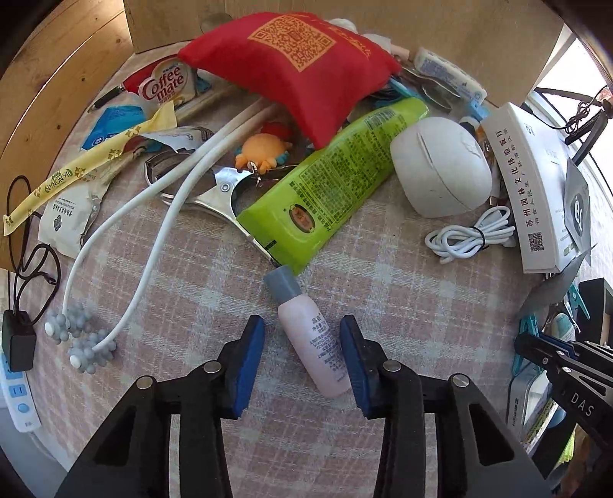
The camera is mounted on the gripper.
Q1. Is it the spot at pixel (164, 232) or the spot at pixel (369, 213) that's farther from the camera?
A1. The spot at pixel (369, 213).

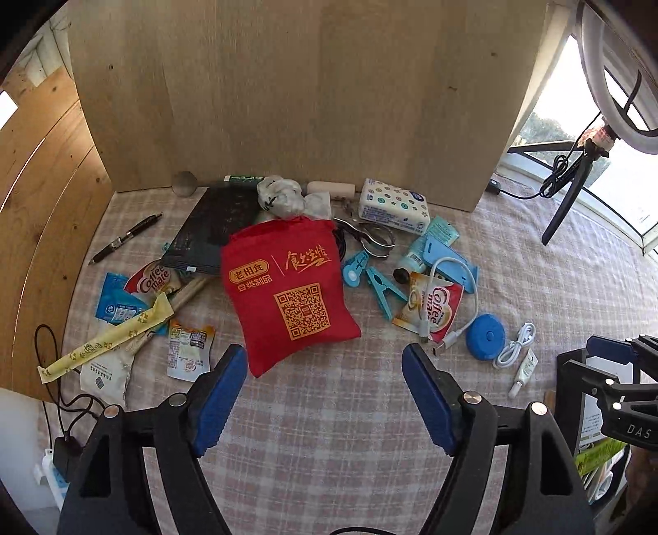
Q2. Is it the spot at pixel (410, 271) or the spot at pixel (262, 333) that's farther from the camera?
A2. The spot at pixel (410, 271).

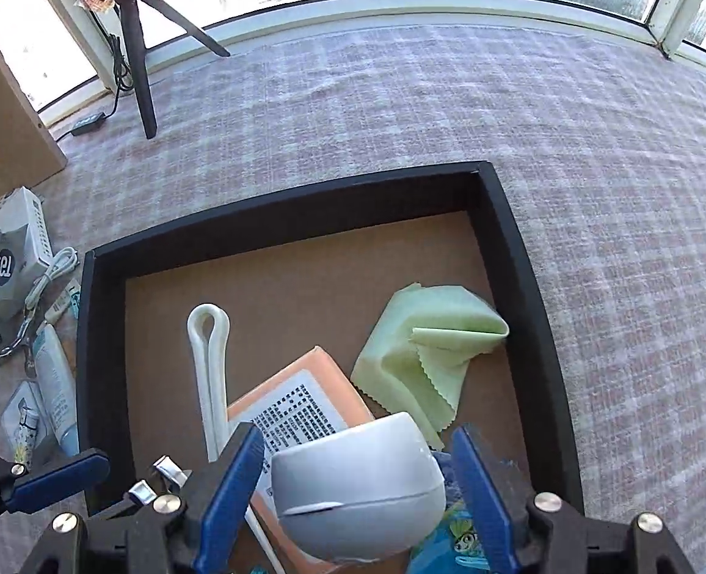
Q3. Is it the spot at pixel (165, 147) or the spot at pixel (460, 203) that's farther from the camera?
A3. The spot at pixel (165, 147).

